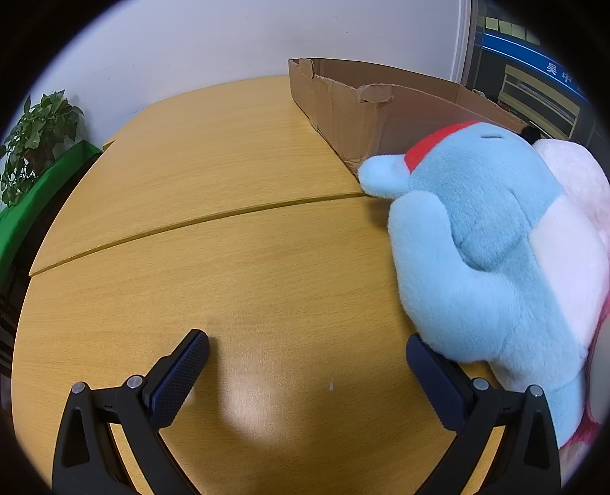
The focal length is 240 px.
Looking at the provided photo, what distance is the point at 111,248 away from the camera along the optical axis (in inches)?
6.50

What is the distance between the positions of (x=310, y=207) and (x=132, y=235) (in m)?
0.166

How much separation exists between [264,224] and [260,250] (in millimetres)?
25

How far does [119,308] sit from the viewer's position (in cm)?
13.2

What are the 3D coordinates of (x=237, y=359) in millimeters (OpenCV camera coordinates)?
(-38, 53, 118)

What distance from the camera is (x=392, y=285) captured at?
0.476 ft

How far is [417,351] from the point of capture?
0.096 metres

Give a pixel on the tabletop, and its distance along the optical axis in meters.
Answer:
(214, 236), 0.171 meters

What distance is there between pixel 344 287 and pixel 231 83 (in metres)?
0.784

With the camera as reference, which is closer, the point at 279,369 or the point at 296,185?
the point at 279,369

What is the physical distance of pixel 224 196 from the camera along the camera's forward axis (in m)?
0.200

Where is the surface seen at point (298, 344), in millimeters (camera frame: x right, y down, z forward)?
(-5, 45, 125)

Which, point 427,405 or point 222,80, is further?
point 222,80

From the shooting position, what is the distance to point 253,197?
0.197 meters

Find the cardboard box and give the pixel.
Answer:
[343, 103]

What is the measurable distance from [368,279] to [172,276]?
5.36 inches

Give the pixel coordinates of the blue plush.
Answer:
(492, 244)

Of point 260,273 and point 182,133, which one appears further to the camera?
point 182,133

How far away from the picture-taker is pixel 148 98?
520mm

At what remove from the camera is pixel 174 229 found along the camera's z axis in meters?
0.176
